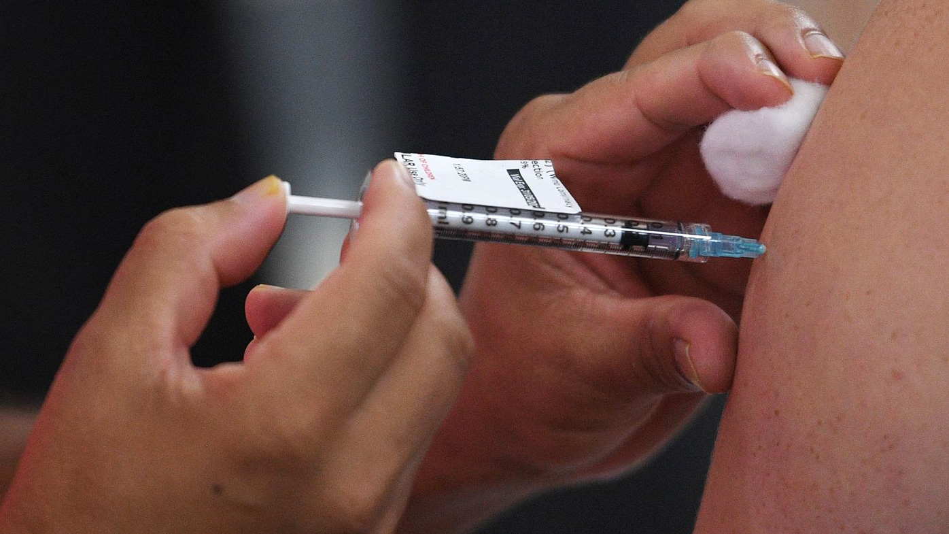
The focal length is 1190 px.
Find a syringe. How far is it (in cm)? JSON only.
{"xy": [560, 229], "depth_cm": 28.4}
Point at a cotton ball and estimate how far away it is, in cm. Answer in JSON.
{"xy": [759, 145], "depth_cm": 28.6}
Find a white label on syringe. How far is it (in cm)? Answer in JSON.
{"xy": [489, 182], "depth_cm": 27.7}
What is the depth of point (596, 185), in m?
0.340
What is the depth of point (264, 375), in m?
0.225
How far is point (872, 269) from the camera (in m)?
0.246
